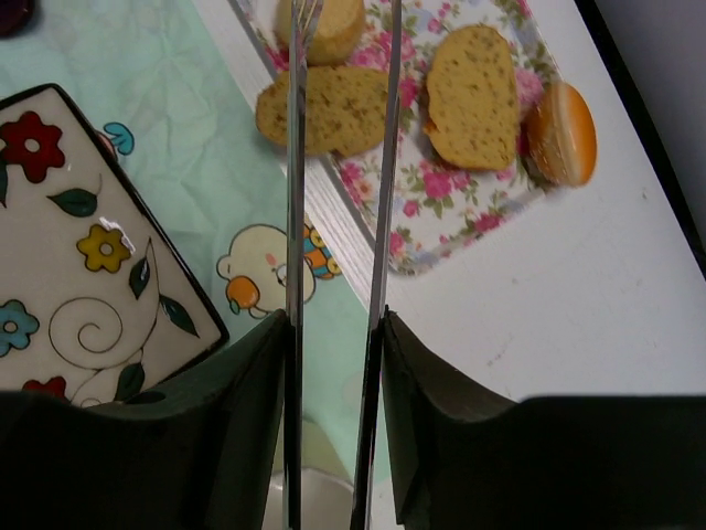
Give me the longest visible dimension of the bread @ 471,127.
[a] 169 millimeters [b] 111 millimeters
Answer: [b]
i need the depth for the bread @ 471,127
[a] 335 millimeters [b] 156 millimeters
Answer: [a]
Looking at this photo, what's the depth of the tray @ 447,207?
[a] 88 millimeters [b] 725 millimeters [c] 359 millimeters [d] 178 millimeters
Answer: [c]
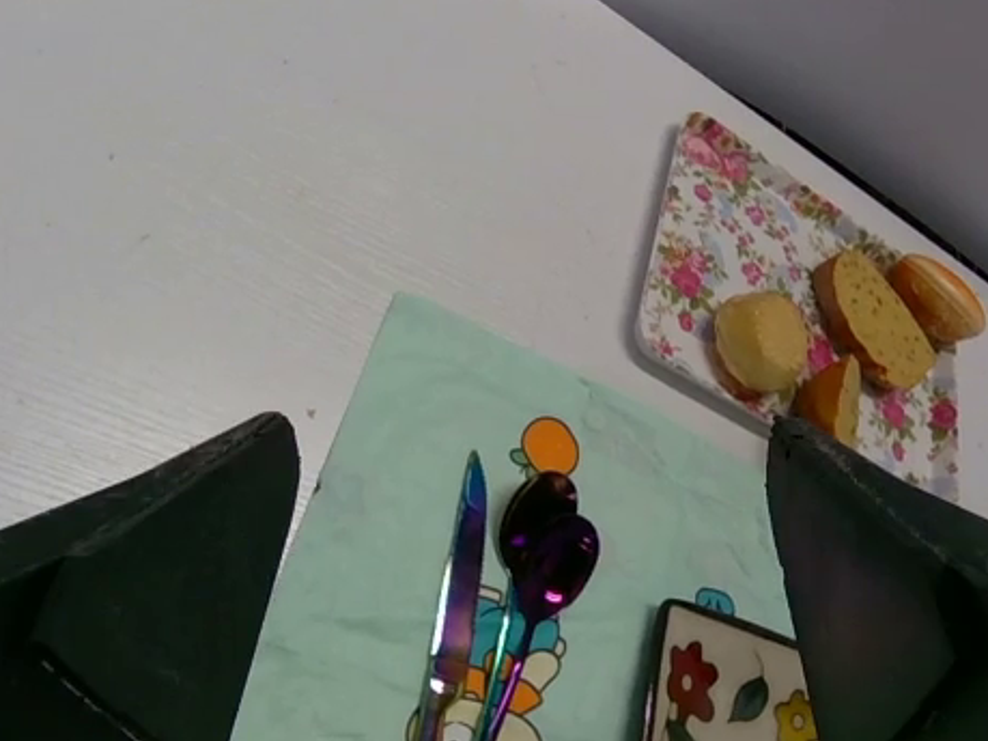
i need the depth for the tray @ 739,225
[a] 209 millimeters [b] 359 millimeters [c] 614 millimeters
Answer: [c]
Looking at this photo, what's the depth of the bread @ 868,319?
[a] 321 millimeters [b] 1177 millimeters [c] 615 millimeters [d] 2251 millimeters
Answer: [c]
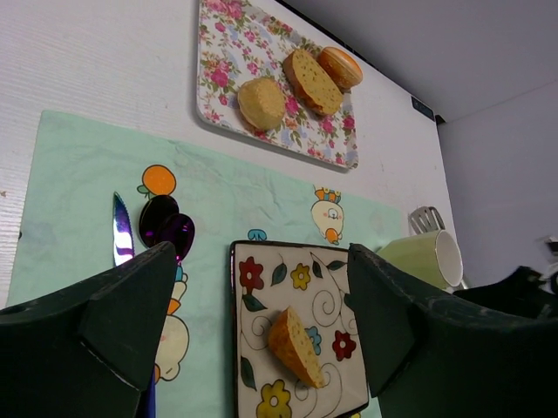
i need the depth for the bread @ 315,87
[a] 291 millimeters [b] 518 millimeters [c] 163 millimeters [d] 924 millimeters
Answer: [b]
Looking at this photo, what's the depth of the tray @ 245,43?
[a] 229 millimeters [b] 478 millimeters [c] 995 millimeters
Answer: [b]
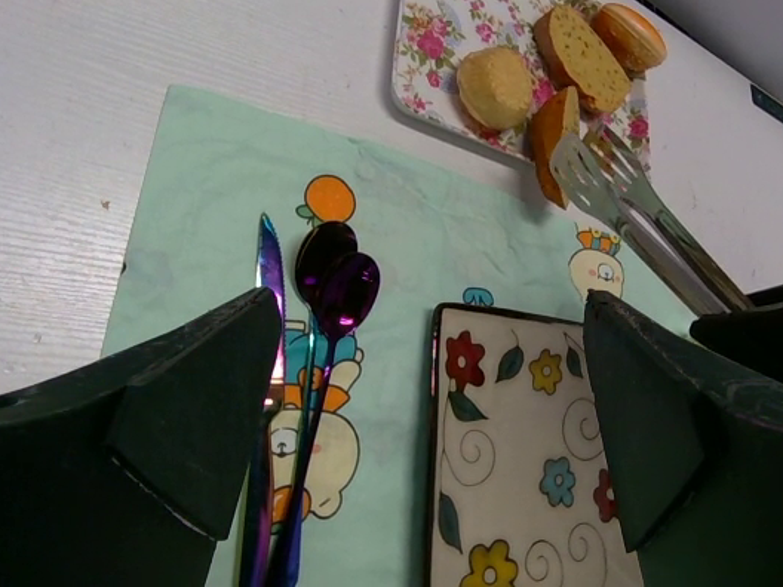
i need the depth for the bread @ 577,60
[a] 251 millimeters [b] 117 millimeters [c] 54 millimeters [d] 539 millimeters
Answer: [d]
